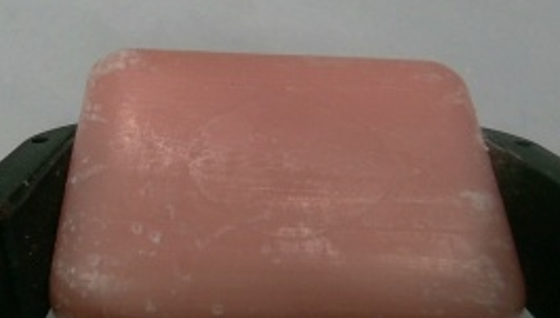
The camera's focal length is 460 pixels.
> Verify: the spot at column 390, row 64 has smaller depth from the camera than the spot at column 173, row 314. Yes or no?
No.
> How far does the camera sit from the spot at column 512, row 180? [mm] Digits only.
83
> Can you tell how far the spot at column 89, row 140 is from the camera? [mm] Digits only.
74
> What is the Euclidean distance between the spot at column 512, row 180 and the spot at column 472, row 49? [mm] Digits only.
62
